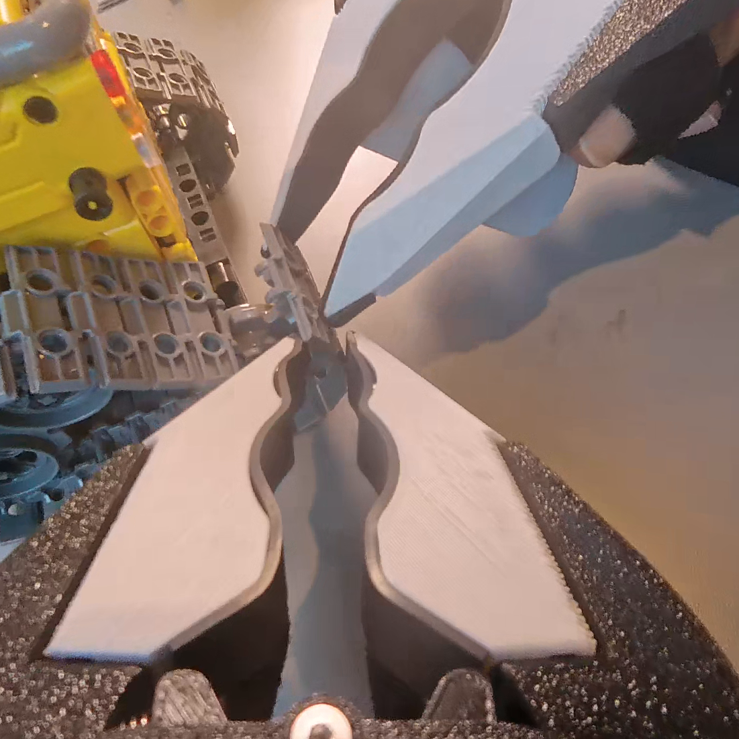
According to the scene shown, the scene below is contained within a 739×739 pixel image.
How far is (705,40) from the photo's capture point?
0.413 ft

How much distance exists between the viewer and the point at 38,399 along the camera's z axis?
0.381 feet

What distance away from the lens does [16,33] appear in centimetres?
8.8

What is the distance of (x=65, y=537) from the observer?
0.242 feet

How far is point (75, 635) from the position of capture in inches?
2.42

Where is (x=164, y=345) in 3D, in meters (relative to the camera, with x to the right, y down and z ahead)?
(-0.050, -0.005, 0.127)

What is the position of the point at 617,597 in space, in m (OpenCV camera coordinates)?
(0.032, 0.030, 0.071)

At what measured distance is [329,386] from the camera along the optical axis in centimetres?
15.2

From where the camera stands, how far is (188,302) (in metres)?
0.14

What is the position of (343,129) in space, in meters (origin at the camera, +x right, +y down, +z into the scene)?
(-0.008, -0.063, 0.147)

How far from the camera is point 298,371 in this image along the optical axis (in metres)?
0.12

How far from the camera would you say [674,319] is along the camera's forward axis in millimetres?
191
